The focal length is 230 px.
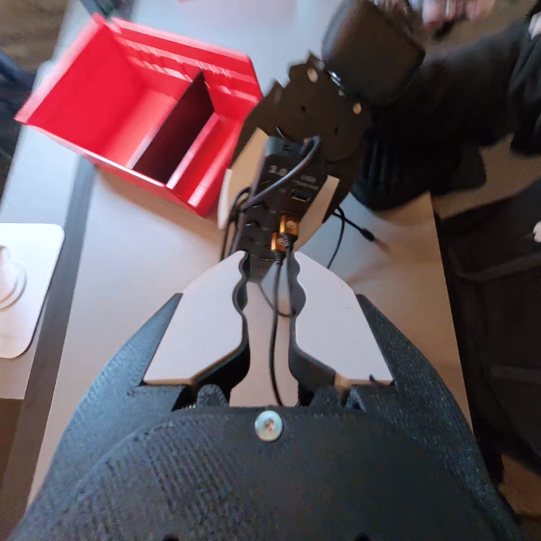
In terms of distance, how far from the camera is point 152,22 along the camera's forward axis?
1.723 ft

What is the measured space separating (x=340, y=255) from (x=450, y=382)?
202 millimetres

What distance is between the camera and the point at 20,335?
36.1 centimetres

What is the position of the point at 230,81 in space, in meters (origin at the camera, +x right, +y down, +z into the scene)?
(-0.061, -0.284, 0.341)

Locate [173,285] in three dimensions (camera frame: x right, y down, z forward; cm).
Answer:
(-15.0, 2.3, 35.3)

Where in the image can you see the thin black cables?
[275, 322]

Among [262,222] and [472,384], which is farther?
[472,384]

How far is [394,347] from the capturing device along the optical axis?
0.072 meters

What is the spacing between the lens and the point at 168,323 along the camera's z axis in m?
0.080

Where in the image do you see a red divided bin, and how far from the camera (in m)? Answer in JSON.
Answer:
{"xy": [117, 111], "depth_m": 0.427}

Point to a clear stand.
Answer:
[23, 278]

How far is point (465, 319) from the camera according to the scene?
285 millimetres

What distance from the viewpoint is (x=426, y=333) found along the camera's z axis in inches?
11.44

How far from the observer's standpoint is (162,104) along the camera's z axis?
0.440 meters

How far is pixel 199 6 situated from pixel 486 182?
70.2 cm

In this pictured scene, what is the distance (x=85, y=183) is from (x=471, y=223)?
2.141 feet

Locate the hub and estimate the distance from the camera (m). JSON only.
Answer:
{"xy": [290, 175], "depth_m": 0.148}

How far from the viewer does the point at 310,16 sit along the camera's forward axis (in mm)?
445

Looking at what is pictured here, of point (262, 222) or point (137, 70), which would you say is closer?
point (262, 222)

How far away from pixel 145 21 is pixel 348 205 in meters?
0.660

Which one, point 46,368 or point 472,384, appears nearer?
point 472,384
